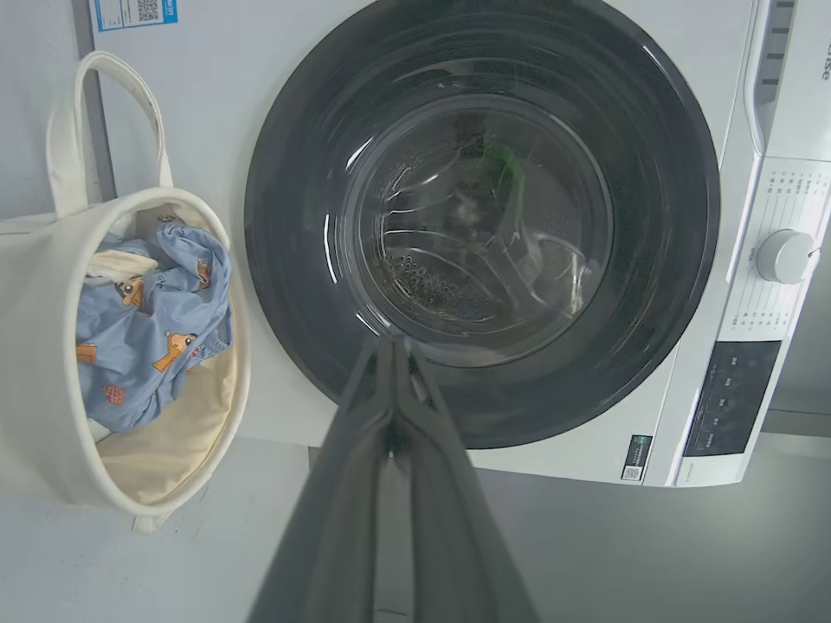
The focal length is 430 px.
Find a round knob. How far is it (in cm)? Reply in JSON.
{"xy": [784, 256], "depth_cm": 44.1}
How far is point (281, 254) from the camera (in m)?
0.48
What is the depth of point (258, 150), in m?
0.44
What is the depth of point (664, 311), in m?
0.44
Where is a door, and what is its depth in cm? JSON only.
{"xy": [484, 407], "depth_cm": 51.0}
